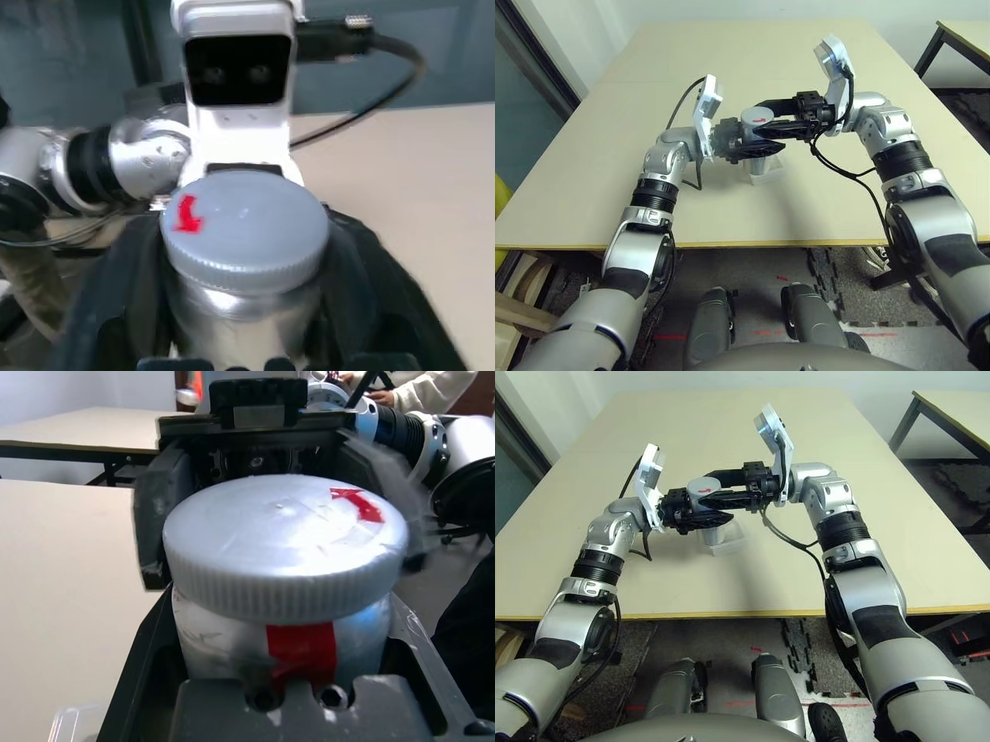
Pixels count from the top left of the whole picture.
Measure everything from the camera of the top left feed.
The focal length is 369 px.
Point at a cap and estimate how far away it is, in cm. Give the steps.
Location: (243, 223)
Edge pixels: (162, 233), (329, 233)
Size in the image = 329 - 162 = 167 px
Actual size ≈ 4.7 cm
Distance from the camera = focal length · actual size / size in the image = 369 · 4.7 / 167 = 10.4 cm
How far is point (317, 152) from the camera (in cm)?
56.7
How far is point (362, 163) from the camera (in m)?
0.524
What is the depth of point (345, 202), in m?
0.451
